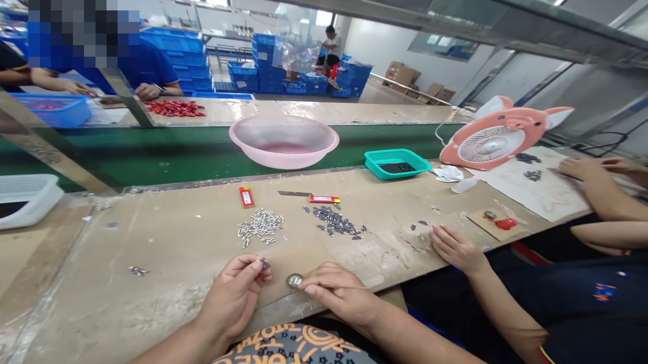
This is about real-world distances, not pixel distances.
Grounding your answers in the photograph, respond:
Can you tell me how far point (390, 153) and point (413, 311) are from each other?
2.219 ft

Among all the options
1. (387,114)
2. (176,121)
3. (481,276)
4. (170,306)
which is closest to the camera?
(170,306)

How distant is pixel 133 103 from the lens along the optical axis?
55.6 centimetres

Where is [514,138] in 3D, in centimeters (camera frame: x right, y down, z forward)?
(64.1, -19.2, 69.3)

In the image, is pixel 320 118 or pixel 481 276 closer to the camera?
pixel 481 276

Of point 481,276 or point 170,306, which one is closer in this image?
point 170,306

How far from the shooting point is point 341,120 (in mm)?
981

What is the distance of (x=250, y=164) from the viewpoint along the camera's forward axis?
1.889ft

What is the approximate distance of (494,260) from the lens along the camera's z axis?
0.707m

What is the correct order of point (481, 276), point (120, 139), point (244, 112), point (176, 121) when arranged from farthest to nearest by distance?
point (244, 112), point (176, 121), point (120, 139), point (481, 276)

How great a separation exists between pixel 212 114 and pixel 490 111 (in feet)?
3.404

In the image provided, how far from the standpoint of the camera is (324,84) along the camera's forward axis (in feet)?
10.087

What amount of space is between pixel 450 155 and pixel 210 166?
882 millimetres

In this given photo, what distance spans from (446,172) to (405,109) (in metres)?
0.936

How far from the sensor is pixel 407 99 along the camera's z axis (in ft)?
13.810

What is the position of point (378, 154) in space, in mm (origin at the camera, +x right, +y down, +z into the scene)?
(182, -122, 656)

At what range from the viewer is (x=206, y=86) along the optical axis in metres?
1.570

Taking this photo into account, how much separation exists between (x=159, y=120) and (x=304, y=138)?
59.8 centimetres

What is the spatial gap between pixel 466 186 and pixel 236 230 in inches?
28.32

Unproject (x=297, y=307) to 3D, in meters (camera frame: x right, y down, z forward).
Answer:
(-0.045, 0.286, 0.292)

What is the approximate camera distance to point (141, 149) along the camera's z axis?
0.544 meters

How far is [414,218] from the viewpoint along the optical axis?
0.518 m
